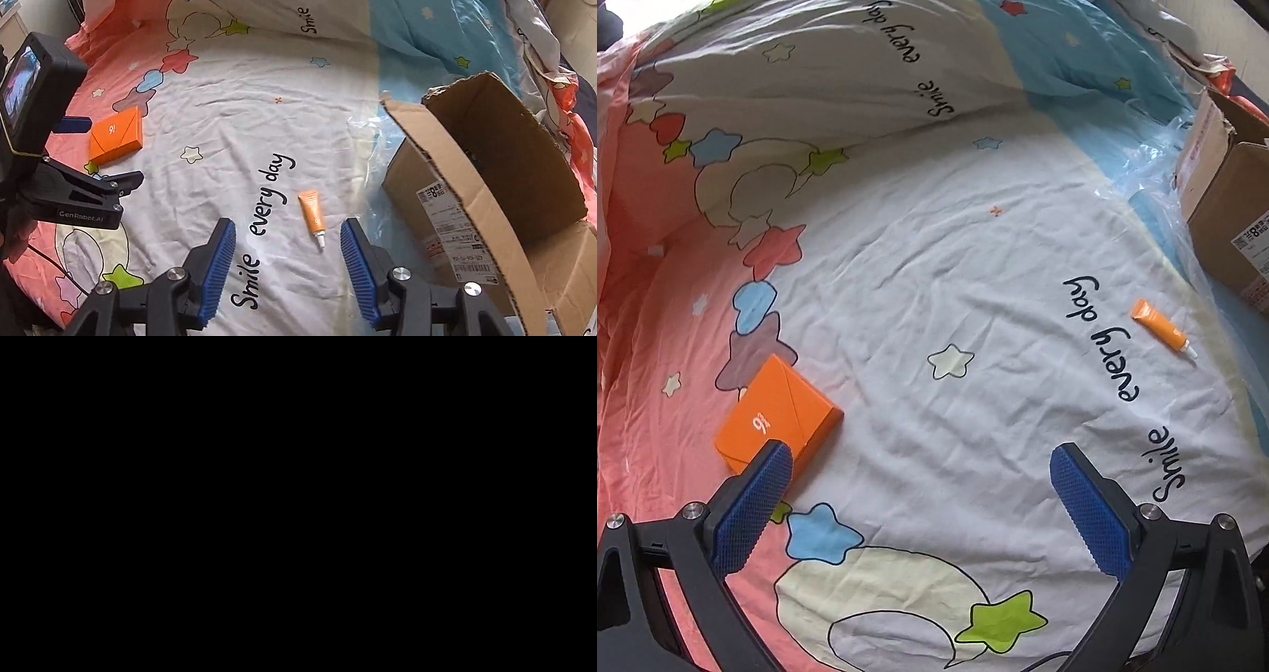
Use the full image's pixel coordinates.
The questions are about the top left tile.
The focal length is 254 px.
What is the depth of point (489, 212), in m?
0.125
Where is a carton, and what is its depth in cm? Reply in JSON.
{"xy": [492, 175], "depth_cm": 29.1}
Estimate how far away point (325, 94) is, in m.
0.406
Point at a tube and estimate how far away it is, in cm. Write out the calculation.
Position in the image: (313, 211)
Endpoints: (306, 190), (320, 248)
Apparent span = √((320 - 306)² + (248 - 190)²) = 60 px
Real span ≈ 7.5 cm
Distance = focal length × real span / apparent span = 254 × 7.5 / 60 = 31.8 cm
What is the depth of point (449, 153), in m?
0.148
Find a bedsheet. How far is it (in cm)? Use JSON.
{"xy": [245, 93], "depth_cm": 40.8}
